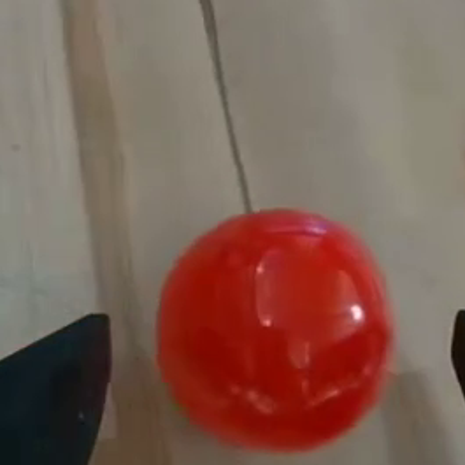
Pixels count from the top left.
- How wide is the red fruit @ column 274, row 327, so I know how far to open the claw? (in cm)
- 5 centimeters
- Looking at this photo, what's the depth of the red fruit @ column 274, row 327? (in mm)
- 111 millimeters
